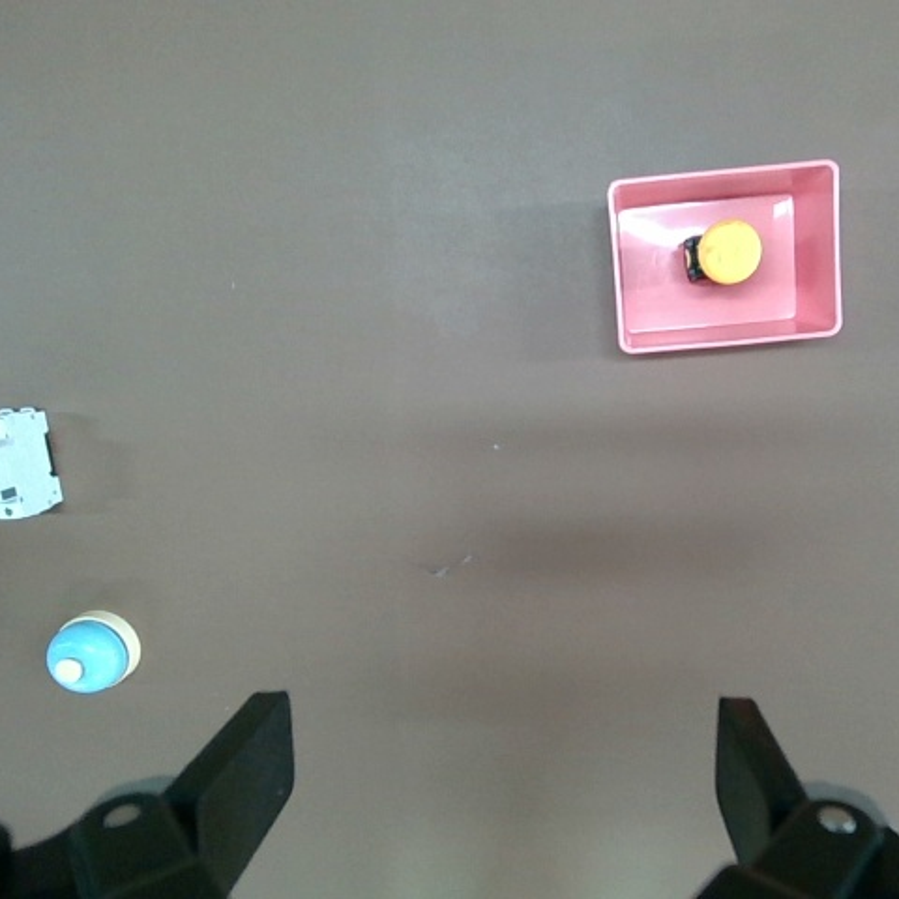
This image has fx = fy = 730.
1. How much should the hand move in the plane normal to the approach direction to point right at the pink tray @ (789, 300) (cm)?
Right: 18.4 cm; up: 12.8 cm
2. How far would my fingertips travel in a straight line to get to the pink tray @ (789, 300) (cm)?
About 44.4 cm
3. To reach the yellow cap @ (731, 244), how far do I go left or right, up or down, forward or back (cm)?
Right: 12.0 cm; up: 15.4 cm; forward: 30.1 cm
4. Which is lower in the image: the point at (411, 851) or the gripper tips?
The point at (411, 851)
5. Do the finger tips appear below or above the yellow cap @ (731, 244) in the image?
Below
